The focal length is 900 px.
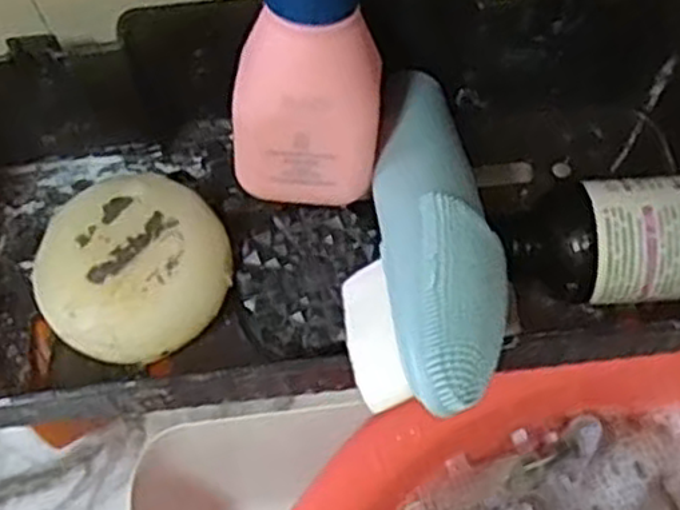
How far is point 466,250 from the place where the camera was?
9.75 inches

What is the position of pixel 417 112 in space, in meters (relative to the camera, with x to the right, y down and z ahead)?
(0.025, -0.047, 0.297)

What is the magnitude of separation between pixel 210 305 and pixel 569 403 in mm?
170

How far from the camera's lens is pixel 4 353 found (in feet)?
1.00

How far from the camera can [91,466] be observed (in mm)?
355

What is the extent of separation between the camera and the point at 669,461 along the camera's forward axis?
0.37 metres

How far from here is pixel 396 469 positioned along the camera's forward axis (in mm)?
346

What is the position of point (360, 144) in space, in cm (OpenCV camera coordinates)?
(0.6, -3.3, 27.4)

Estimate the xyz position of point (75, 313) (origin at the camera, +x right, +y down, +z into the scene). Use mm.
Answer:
(-82, 18, 280)

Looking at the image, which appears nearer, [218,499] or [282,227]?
[282,227]

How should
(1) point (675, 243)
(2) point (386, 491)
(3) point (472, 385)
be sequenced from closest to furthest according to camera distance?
(3) point (472, 385) < (1) point (675, 243) < (2) point (386, 491)

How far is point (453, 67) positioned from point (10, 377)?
0.603 ft

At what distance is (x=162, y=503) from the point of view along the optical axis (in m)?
0.38

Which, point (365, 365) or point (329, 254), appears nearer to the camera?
point (365, 365)

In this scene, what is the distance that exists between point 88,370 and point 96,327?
0.03 metres

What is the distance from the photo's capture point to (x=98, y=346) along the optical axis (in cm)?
28.1

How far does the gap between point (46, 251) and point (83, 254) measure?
14mm

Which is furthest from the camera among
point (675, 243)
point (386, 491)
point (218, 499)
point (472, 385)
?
point (218, 499)

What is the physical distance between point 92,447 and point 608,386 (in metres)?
0.21

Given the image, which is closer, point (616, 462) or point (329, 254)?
point (329, 254)

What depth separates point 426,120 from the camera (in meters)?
0.29

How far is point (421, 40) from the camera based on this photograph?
30.7 centimetres

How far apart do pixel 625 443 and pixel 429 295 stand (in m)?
0.17
